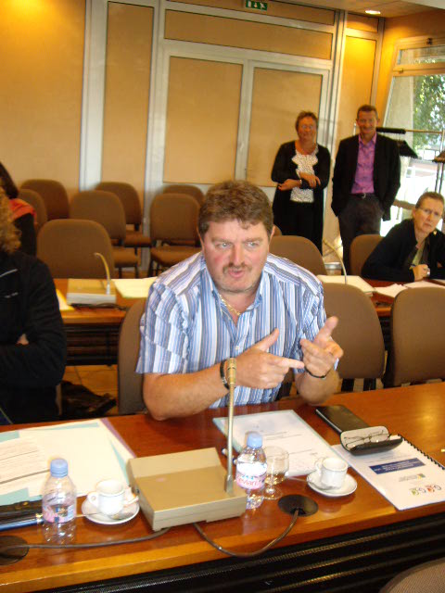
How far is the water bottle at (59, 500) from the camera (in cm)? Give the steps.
Opposite edges: (58, 457), (58, 543)
True size ≈ 15.7 cm
Size in pixels = 543 - 457 = 86 px
Focal length ≈ 650 px
Distance from the camera = focal length × true size / size in pixels = 650 × 15.7 / 86 = 118.7 cm
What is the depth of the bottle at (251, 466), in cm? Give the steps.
Opposite edges: (251, 431), (251, 509)
True size ≈ 15.4 cm
Size in pixels = 509 - 431 = 78 px
Distance from the camera = focal length × true size / size in pixels = 650 × 15.4 / 78 = 128.3 cm
